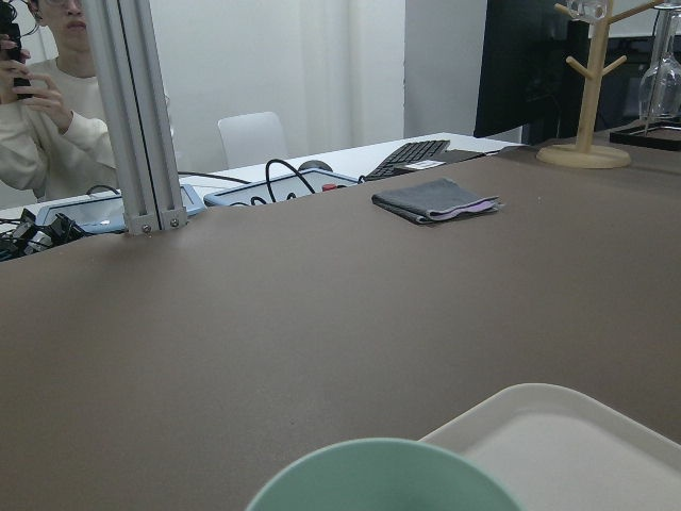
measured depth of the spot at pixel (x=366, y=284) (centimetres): 44
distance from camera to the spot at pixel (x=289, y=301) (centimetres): 42
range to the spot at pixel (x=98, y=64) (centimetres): 50
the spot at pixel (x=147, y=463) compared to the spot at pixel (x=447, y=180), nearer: spot at pixel (x=147, y=463)
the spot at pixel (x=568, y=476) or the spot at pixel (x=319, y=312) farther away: spot at pixel (x=319, y=312)
